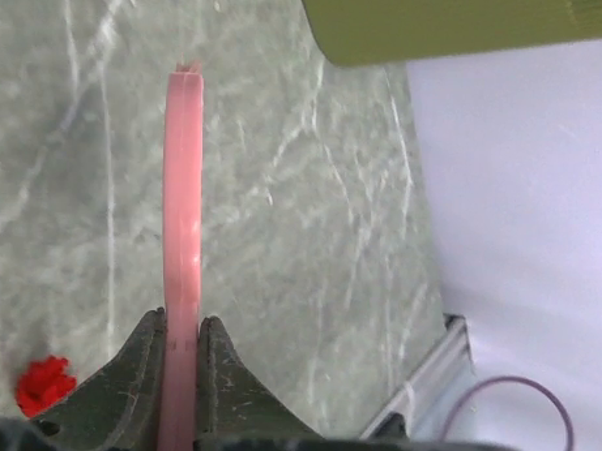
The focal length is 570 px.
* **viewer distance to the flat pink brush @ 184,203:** 141 mm
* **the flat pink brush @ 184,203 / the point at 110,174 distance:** 227 mm
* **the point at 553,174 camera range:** 632 mm
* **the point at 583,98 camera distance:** 588 mm
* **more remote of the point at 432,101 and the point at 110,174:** The point at 432,101
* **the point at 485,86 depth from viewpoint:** 634 mm
